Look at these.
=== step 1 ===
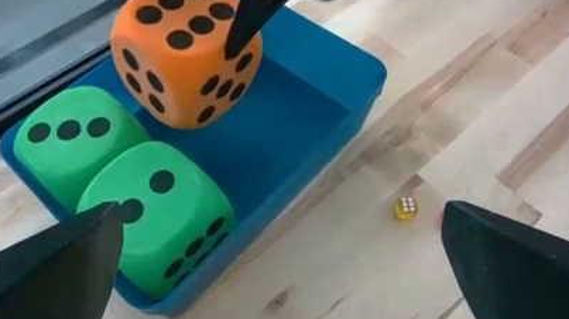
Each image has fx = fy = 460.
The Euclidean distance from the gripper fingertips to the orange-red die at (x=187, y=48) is 195 millimetres.
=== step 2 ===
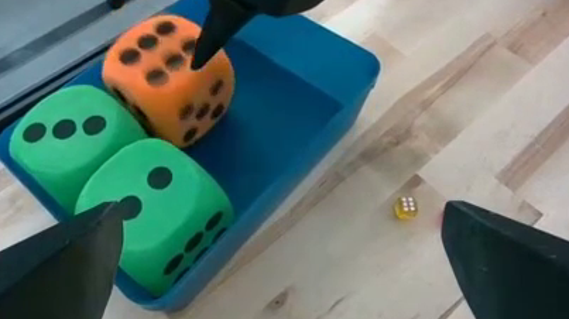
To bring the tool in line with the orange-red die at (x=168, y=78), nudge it left.
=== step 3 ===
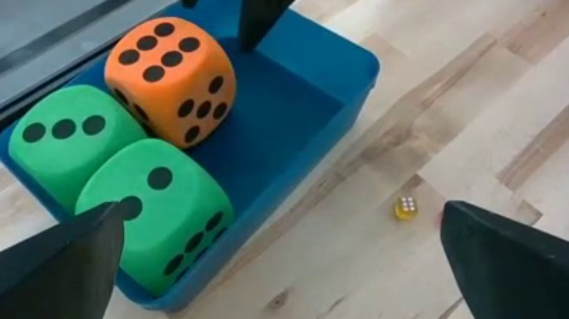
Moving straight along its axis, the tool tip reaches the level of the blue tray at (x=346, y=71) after 291 millimetres.
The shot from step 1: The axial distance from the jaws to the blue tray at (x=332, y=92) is 312 millimetres.
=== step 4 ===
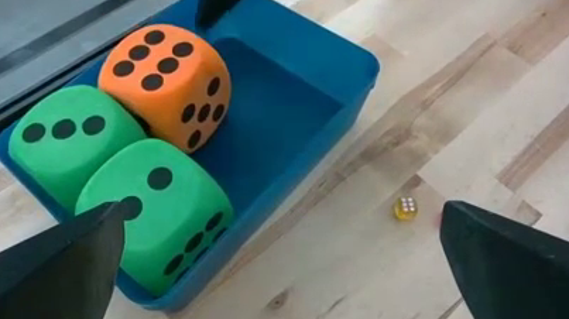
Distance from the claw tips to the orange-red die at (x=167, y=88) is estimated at 241 millimetres.
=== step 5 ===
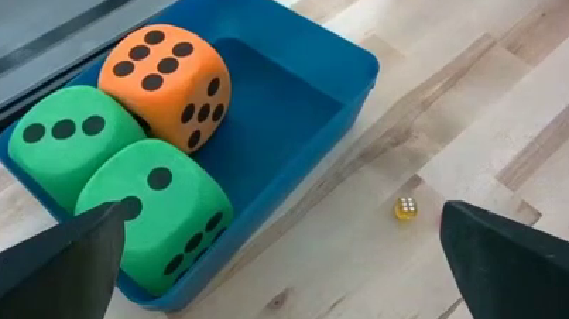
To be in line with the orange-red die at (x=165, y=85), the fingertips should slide 68 millimetres left.
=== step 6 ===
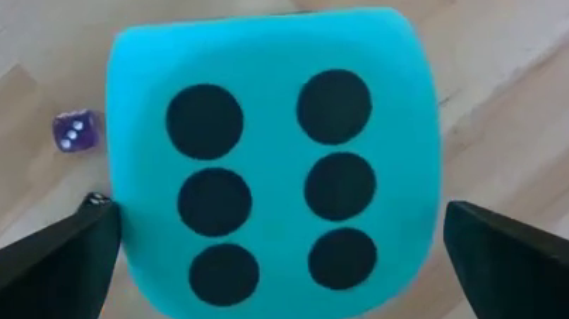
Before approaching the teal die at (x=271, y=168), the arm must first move 4 millimetres left and 12 millimetres up.
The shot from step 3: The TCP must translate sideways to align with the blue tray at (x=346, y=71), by 77 millimetres right.
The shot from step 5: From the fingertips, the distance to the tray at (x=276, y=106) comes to 318 millimetres.
